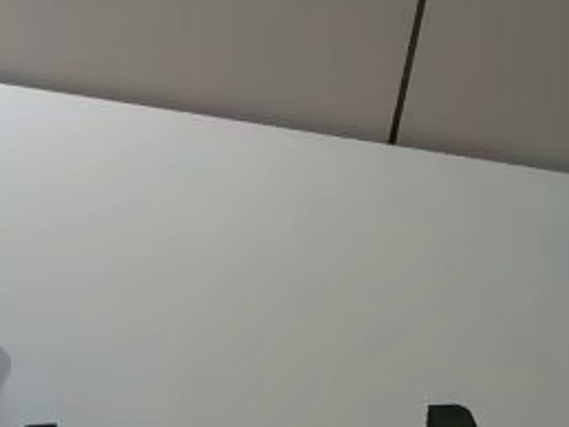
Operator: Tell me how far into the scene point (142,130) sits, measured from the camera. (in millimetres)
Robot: 509
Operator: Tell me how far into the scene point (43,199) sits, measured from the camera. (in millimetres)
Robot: 438
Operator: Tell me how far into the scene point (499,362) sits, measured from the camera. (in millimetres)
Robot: 376
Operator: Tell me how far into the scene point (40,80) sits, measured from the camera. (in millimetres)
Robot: 548
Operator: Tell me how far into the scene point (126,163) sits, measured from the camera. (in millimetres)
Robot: 476
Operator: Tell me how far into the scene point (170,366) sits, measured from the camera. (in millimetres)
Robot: 351
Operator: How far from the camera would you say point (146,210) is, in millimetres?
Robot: 441
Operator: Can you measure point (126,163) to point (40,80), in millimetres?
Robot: 115
